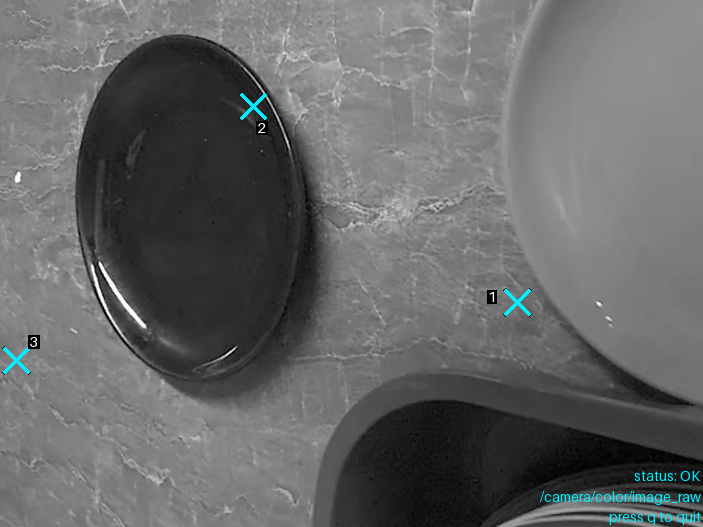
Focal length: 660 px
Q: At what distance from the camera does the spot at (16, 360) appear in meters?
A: Estimated at 0.436 m.
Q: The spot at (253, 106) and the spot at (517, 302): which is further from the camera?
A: The spot at (253, 106) is the farther one.
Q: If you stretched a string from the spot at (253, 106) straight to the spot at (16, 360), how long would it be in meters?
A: The distance is about 0.267 m.
